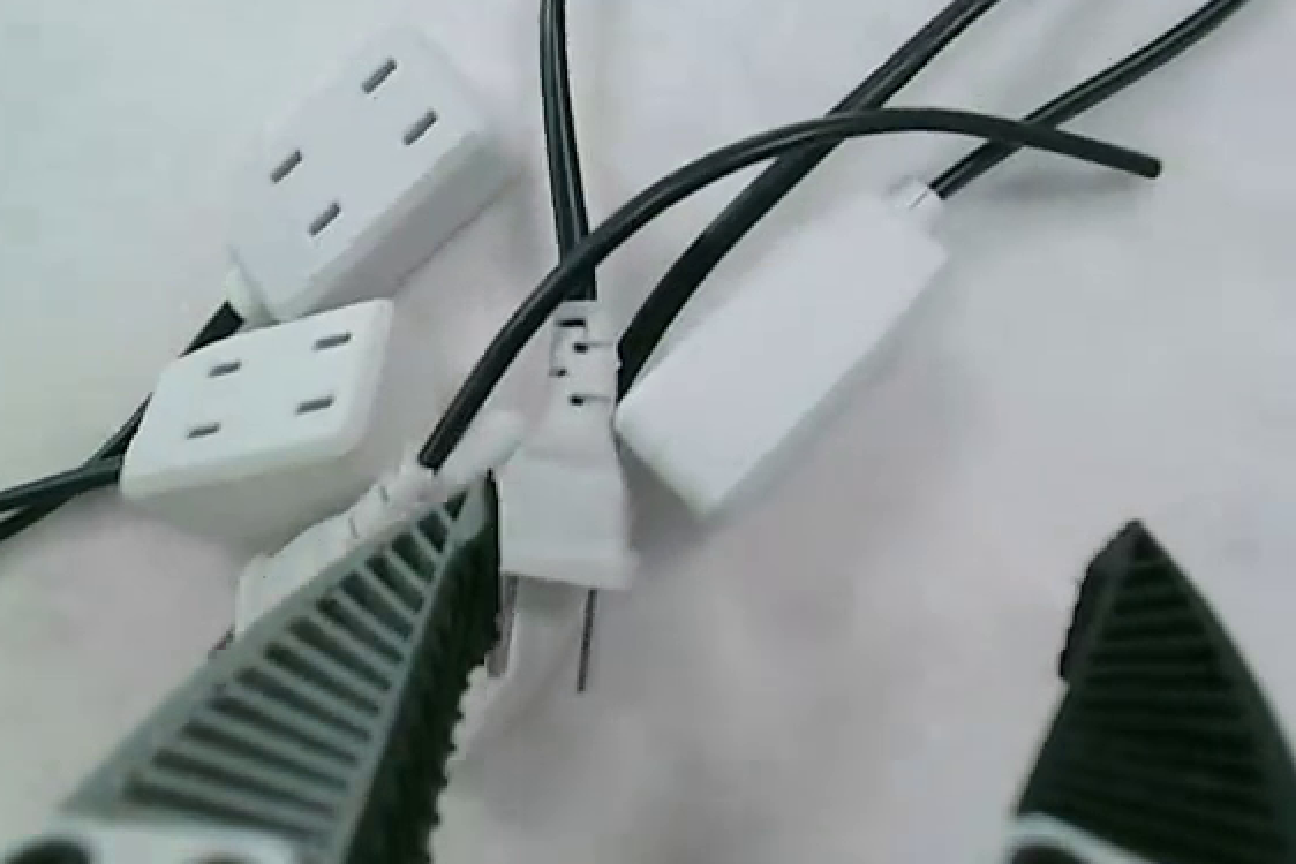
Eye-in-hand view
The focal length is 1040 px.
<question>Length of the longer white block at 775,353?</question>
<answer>The object referred to as the longer white block at 775,353 is roughly 6.0 cm long.</answer>
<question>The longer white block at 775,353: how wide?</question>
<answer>To fit around the longer white block at 775,353, the fingers should spread 2.0 cm.</answer>
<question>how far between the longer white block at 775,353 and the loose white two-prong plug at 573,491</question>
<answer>The real-world distance between the longer white block at 775,353 and the loose white two-prong plug at 573,491 is approximately 3.5 cm.</answer>
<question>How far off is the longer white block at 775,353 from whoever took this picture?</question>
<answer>The distance from the camera to the longer white block at 775,353 is 14.4 cm.</answer>
